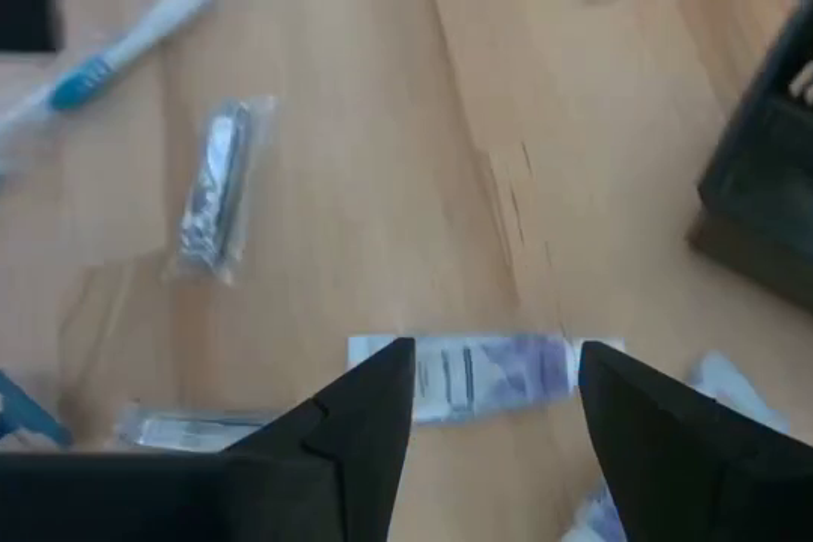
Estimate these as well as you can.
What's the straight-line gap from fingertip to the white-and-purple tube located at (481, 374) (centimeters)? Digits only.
6.8
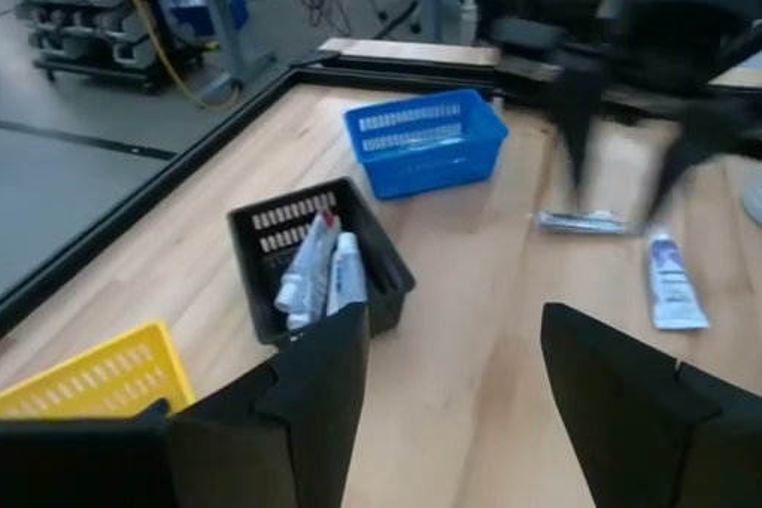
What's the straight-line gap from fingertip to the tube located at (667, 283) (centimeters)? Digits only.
32.6
